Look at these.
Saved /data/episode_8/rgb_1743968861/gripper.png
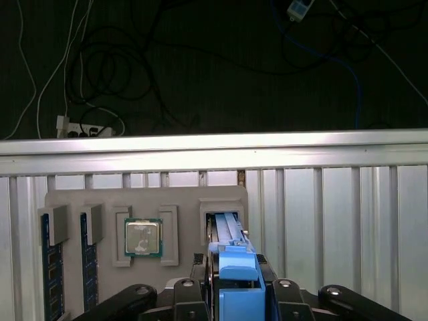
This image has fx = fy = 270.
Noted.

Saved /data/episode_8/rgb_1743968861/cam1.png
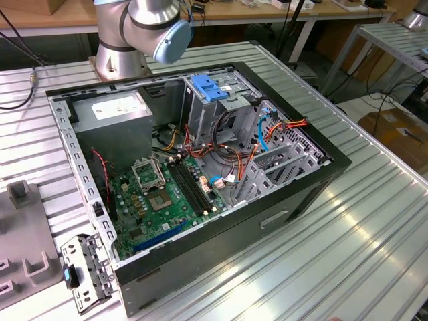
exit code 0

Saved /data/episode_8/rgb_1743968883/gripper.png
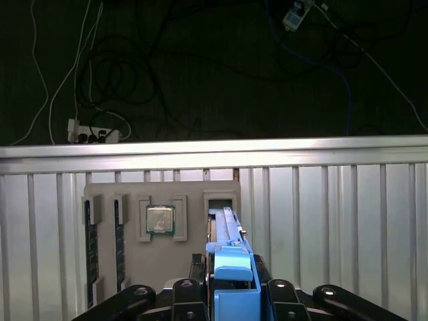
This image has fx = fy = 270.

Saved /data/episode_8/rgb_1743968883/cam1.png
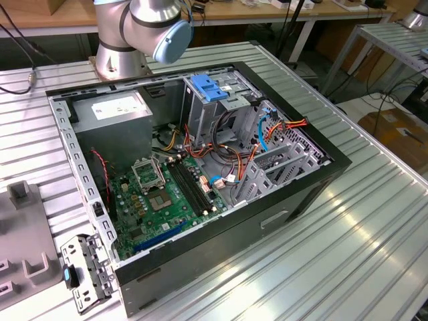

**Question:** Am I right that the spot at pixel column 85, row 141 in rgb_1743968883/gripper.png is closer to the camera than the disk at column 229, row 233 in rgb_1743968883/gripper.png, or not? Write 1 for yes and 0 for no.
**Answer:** 0

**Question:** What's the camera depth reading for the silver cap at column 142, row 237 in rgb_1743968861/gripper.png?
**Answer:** 25.5 cm

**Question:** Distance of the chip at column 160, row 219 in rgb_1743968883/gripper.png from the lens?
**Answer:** 33.4 cm

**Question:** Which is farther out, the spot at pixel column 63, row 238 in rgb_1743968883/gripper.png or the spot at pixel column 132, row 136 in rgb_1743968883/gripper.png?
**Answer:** the spot at pixel column 132, row 136 in rgb_1743968883/gripper.png

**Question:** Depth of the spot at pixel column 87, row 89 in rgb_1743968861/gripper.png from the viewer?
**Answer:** 110.7 cm

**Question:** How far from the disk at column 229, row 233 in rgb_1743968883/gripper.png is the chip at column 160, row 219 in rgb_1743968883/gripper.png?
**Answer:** 17.8 cm

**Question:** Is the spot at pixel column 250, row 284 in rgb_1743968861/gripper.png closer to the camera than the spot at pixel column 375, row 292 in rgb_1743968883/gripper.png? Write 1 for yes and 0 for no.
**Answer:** 1

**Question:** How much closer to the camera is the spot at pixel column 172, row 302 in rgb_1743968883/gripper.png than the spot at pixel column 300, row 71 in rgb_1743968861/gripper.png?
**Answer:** 99.5 cm

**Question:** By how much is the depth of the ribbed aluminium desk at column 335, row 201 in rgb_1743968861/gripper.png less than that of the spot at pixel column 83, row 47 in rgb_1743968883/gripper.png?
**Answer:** 90.1 cm

